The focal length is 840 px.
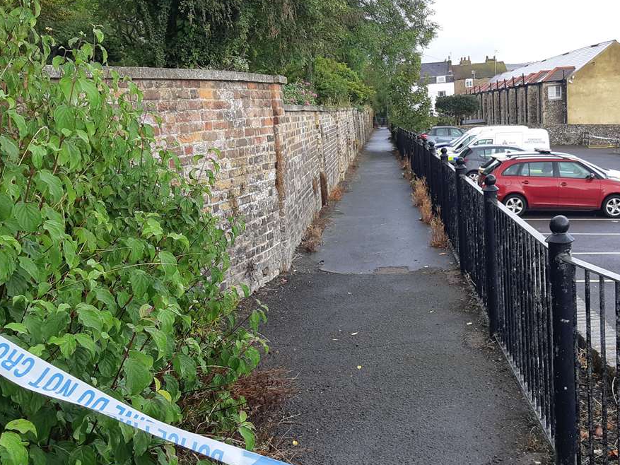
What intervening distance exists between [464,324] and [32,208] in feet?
19.9

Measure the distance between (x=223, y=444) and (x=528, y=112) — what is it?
230 feet

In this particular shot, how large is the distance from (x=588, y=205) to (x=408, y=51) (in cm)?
2375

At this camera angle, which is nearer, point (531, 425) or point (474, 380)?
point (531, 425)

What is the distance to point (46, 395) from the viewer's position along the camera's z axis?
2224 millimetres

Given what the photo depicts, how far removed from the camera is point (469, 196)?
948 cm

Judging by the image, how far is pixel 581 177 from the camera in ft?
64.7

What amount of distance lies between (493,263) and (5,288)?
525cm

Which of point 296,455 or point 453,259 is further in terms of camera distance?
point 453,259

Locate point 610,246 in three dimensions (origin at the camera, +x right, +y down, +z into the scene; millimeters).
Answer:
(5493, 258, 15114)

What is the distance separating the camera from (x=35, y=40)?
4144mm

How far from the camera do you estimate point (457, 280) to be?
10287 mm

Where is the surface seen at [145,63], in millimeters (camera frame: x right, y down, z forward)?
(-2468, -2541, 13175)

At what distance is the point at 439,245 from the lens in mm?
13065

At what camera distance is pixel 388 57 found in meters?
42.1

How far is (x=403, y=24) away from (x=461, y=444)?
37830 mm

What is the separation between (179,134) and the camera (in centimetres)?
801

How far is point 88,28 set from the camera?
534 inches

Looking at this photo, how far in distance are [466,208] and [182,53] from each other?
5593mm

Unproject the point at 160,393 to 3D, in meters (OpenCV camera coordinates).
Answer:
(-0.49, 0.53, 2.79)

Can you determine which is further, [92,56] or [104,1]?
[104,1]

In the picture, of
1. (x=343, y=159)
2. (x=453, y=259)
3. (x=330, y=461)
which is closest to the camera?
(x=330, y=461)

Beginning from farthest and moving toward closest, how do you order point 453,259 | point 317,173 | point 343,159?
point 343,159, point 317,173, point 453,259
